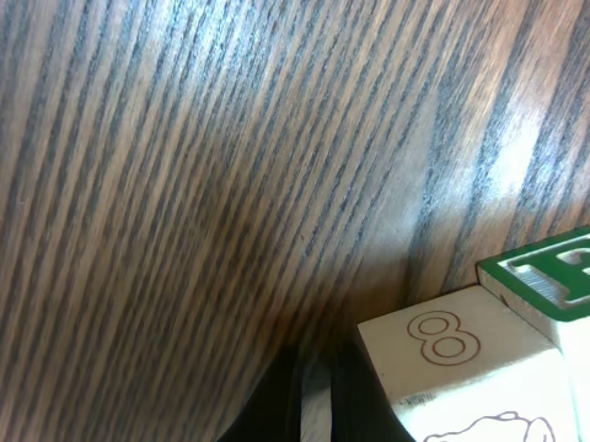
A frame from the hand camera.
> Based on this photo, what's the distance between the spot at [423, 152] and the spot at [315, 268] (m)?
0.035
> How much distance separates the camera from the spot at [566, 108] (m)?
0.084
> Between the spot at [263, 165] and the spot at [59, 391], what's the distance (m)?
0.073
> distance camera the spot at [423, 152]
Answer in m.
0.085
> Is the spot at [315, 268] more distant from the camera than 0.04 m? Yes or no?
Yes
